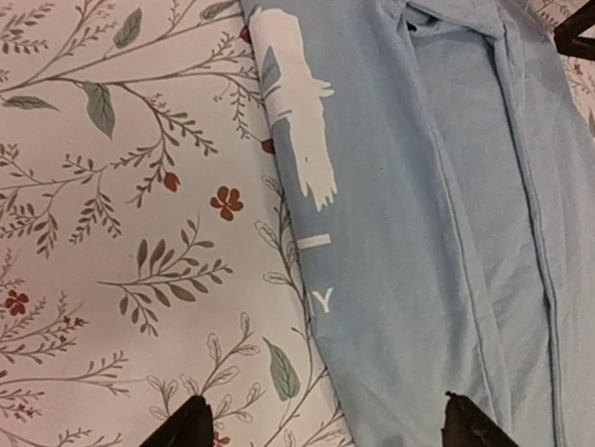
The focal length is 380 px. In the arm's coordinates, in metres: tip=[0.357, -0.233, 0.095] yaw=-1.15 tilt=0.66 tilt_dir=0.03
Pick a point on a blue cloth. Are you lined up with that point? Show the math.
Blue cloth: pixel (441, 176)
Where the gripper would land if lowered straight down: (273, 354)
Offset right in the picture ≈ 0.098 m
Offset up in the picture ≈ 0.099 m
Picture right, in the arm's axes = (cos(yaw), sin(yaw)) = (cos(-1.15), sin(-1.15)) = (0.408, -0.913)
Picture up, in the arm's axes = (-sin(yaw), cos(yaw)) = (0.913, 0.408)
Move = offset right × picture right + offset up × picture up = 0.098 × (0.408, -0.913) + 0.099 × (0.913, 0.408) = (0.130, -0.049) m
Goal = tip + move = (0.357, -0.233) + (0.130, -0.049) = (0.487, -0.282) m
Distance to move = √(0.130² + (-0.049)²) = 0.139 m
Lined up (within 0.02 m)? 0.139 ≥ 0.02, so no
